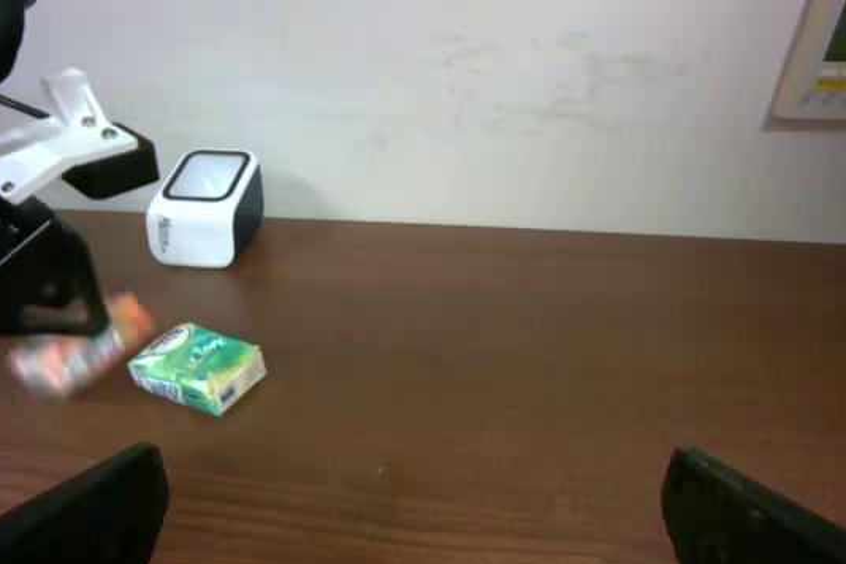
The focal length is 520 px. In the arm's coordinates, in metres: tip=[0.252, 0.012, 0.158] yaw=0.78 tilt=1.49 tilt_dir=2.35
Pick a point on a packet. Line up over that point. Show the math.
Packet: pixel (60, 363)
Where the gripper would land: below the picture
Error right in the picture: about -0.234 m
Error up in the picture: about 0.203 m
Picture right, in the arm's axes = (cos(yaw), sin(yaw)) = (cos(0.78), sin(0.78)) = (0.711, 0.703)
Picture up, in the arm's axes = (-sin(yaw), cos(yaw)) = (-0.703, 0.711)
Move = error right * picture right + error up * picture up = -0.234 * (0.711, 0.703) + 0.203 * (-0.703, 0.711) = (-0.309, -0.020) m
Goal = tip + move = (0.252, 0.012) + (-0.309, -0.020) = (-0.057, -0.008) m
Distance to move = sqrt((-0.309)^2 + (-0.020)^2) = 0.310 m
Lined up before moving (within 0.02 m)? 0.310 >= 0.02, so no
